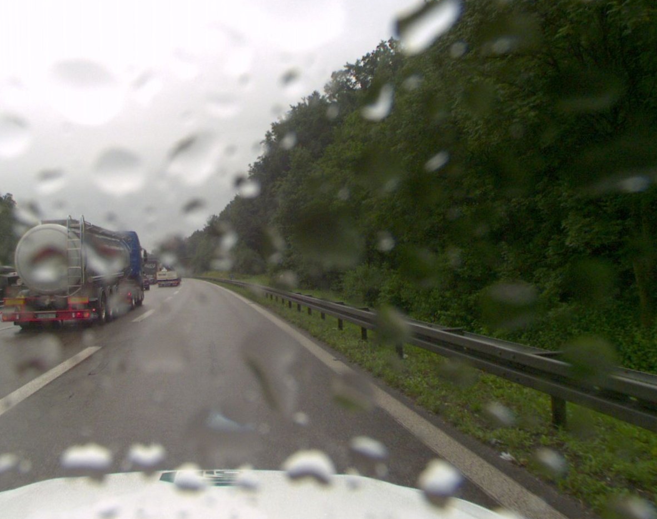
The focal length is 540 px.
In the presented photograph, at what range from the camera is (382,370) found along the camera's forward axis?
7.87 metres

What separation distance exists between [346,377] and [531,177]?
13171 mm

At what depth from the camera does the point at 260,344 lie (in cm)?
1104

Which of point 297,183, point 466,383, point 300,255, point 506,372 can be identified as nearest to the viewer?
point 506,372

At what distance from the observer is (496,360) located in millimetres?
5711

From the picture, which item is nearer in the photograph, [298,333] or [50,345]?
[50,345]

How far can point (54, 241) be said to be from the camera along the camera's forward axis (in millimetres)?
13402

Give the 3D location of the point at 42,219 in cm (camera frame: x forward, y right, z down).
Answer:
(1414, -819, -116)

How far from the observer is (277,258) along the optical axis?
5137 cm

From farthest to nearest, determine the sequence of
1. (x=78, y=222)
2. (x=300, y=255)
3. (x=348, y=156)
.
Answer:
1. (x=300, y=255)
2. (x=348, y=156)
3. (x=78, y=222)

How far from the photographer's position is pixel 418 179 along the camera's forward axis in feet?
68.2

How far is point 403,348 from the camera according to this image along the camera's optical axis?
9.80 metres

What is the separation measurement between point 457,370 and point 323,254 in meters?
32.8

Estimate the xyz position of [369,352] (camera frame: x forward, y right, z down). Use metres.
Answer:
(9.37, 0.59, 1.52)

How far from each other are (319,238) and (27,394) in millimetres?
30395

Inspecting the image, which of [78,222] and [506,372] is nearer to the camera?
[506,372]

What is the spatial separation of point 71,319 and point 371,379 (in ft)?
30.5

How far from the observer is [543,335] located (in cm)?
1414

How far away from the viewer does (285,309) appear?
1942cm

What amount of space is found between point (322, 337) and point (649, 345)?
5.88 m

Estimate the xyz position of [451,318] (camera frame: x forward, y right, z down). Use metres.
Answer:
(18.68, 3.67, 1.85)

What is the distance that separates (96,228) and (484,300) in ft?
40.4

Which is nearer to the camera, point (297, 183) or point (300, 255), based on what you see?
point (300, 255)
